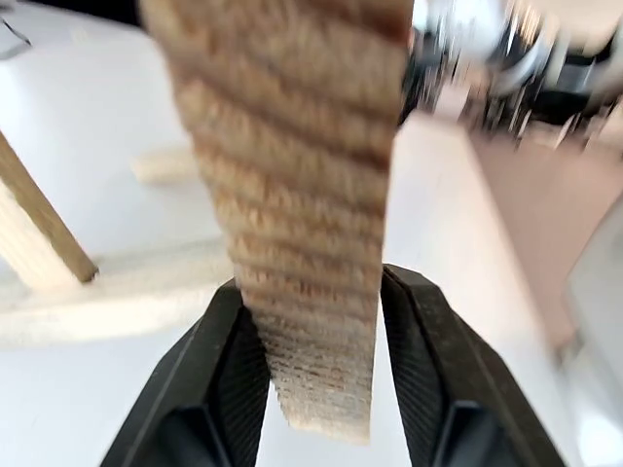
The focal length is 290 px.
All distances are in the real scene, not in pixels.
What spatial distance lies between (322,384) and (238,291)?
0.037 m

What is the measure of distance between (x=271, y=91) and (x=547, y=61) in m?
0.309

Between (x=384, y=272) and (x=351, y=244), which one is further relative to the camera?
(x=384, y=272)

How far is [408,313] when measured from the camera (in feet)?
0.214

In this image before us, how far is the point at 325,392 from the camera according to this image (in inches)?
3.39

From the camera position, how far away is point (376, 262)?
0.060 m

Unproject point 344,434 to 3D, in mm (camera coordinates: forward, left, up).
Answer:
(103, -8, -63)

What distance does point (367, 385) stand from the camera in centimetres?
8.2

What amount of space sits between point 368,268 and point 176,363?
1.65 inches

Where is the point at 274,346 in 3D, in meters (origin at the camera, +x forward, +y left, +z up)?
(0.074, 0.012, -0.024)

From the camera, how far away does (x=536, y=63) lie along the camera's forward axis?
0.803 ft

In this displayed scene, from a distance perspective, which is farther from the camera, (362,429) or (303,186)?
(362,429)

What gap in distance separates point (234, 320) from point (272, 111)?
0.041 m

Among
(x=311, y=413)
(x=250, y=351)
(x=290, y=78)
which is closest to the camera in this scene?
(x=290, y=78)

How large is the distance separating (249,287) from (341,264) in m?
0.021

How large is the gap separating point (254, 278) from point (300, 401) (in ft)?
0.161

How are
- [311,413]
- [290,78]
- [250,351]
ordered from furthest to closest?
1. [311,413]
2. [250,351]
3. [290,78]

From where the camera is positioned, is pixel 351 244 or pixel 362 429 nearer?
pixel 351 244

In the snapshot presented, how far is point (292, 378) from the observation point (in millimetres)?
83

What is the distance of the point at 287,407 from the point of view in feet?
0.307

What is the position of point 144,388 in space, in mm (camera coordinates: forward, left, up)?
(58, 35, -27)

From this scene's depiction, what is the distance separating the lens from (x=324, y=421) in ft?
0.322

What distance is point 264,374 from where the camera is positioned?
0.248 ft
